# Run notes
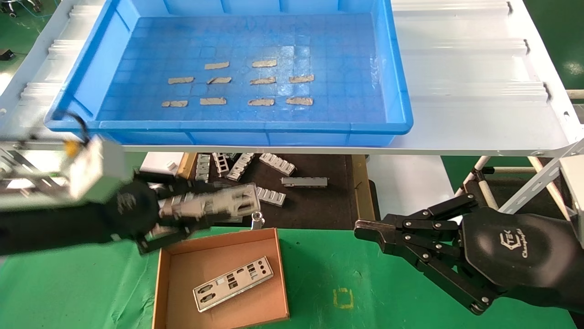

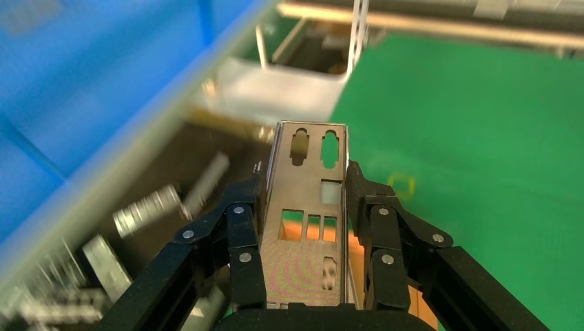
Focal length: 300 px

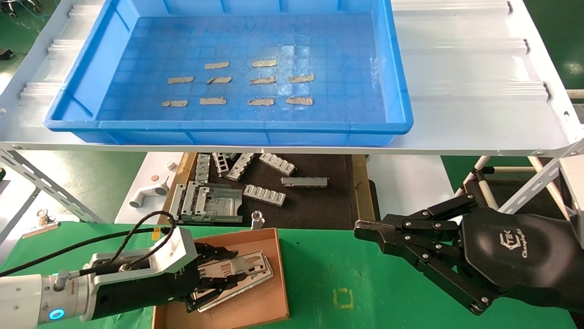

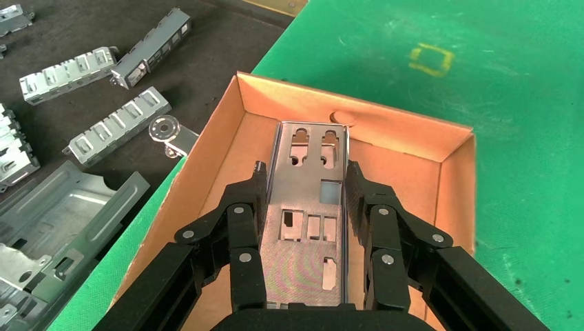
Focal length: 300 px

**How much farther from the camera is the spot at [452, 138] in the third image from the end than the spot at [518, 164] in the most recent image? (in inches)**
9.9 inches.

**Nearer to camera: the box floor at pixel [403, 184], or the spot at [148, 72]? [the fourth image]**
The box floor at pixel [403, 184].

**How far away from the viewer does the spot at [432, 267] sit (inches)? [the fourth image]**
Approx. 4.1 inches.

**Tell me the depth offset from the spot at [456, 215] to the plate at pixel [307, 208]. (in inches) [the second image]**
Approx. -9.9 inches.

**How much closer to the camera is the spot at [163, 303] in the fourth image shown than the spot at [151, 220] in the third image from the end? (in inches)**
17.5 inches.

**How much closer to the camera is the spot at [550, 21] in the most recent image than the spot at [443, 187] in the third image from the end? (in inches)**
4.7 inches.

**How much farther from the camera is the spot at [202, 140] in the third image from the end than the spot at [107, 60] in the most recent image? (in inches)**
10.2 inches.

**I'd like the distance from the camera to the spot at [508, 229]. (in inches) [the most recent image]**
Approx. 9.0 inches.

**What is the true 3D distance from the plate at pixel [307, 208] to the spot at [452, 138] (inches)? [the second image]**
Approx. 17.0 inches.

